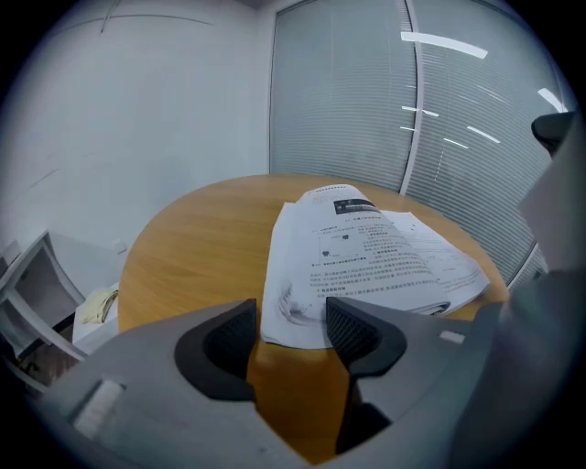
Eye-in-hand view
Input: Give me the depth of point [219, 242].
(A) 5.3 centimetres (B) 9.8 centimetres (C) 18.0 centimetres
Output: (C) 18.0 centimetres
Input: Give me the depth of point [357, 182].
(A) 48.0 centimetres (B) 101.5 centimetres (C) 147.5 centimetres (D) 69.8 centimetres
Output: (D) 69.8 centimetres
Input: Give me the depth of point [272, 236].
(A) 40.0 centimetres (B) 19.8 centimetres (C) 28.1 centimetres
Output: (B) 19.8 centimetres
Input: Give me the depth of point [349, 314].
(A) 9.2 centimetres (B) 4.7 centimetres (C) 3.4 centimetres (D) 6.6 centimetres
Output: (D) 6.6 centimetres
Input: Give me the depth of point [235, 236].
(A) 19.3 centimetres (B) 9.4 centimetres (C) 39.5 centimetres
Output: (A) 19.3 centimetres
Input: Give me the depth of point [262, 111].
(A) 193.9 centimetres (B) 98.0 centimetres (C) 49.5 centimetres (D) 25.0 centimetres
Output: (B) 98.0 centimetres
